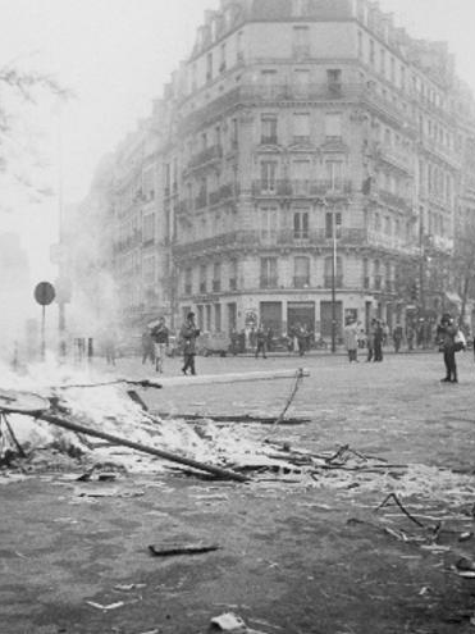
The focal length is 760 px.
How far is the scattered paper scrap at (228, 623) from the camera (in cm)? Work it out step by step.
Endpoints: (210, 623), (244, 620)
True size ≈ 16.5 cm
Apparent size = sqrt((244 - 210)^2 + (623 - 620)^2) = 34 px
Distance from the camera = focal length * true size / apparent size = 760 * 16.5 / 34 = 368.8 cm
